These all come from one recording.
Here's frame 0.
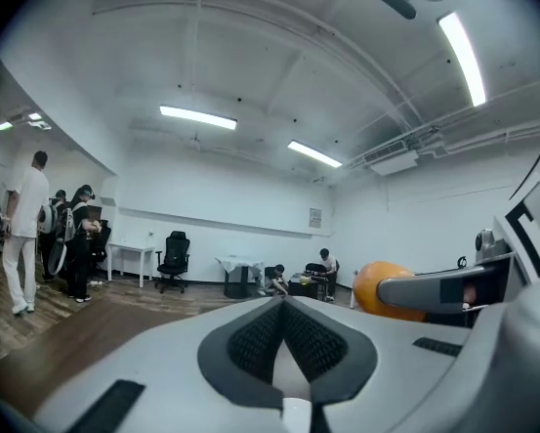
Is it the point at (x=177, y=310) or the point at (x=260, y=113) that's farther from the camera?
the point at (x=260, y=113)
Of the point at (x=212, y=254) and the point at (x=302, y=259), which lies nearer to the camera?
the point at (x=212, y=254)
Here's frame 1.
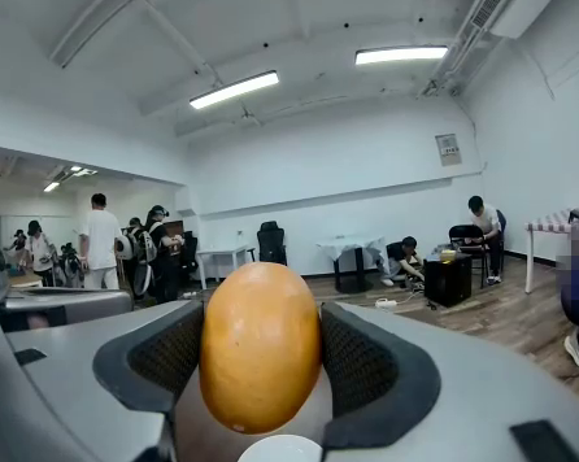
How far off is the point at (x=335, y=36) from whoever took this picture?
6.4 ft
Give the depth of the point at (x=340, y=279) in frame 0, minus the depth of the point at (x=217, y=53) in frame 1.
6.1 ft
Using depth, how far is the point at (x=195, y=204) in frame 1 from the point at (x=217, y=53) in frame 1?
9.9 ft
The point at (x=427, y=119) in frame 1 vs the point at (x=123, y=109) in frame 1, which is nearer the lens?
the point at (x=123, y=109) in frame 1
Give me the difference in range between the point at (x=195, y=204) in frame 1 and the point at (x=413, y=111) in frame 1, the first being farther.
3.2 ft
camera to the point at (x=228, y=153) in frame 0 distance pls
11.7 ft
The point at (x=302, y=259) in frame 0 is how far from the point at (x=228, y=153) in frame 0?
11.5 ft
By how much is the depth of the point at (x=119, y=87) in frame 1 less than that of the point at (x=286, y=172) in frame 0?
7.4 ft
